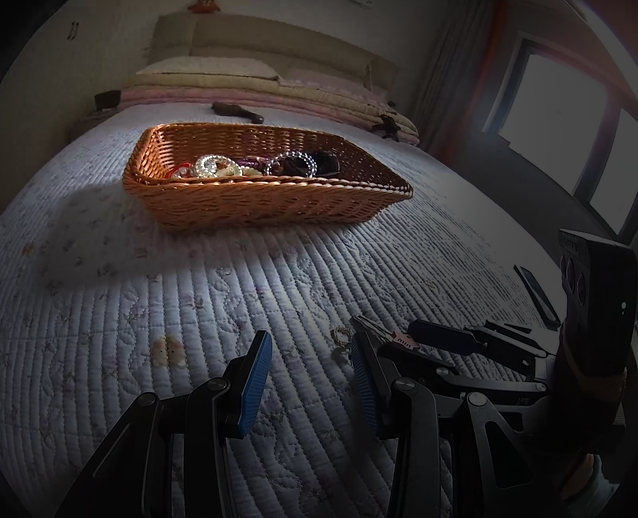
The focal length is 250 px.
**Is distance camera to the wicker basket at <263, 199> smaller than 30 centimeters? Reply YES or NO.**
YES

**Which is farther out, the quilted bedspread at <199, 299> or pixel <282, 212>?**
pixel <282, 212>

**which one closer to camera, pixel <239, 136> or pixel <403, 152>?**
pixel <239, 136>

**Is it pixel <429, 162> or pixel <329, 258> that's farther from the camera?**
pixel <429, 162>

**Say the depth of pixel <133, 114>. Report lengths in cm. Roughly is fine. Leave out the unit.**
52

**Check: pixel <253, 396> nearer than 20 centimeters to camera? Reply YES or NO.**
YES

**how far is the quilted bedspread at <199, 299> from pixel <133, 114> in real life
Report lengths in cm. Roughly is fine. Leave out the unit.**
85

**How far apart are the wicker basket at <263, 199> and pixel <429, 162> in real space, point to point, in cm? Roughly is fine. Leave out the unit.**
113

